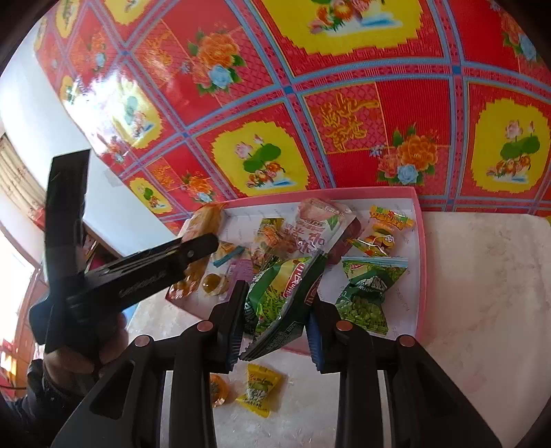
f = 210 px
Is point column 254, row 166 in excess of 30 cm from the lens?
A) No
B) Yes
-> A)
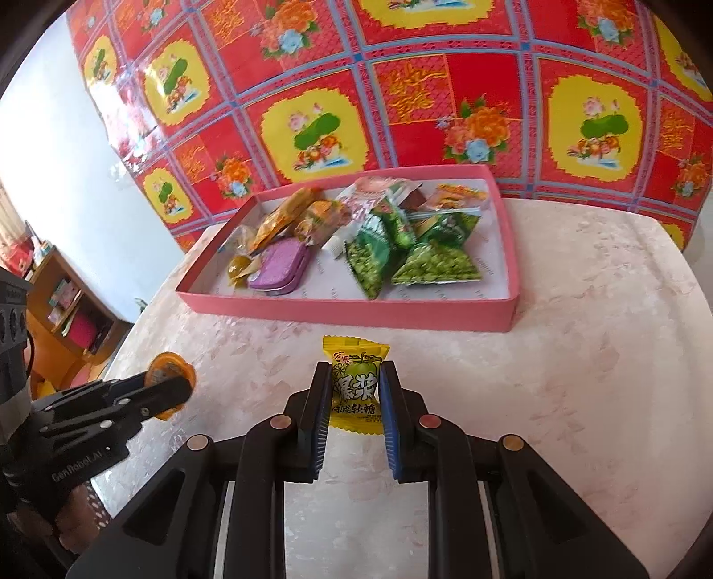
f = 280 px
Is point column 438, row 125 in excess of 10 cm from the lens?
A) Yes
B) No
-> A)
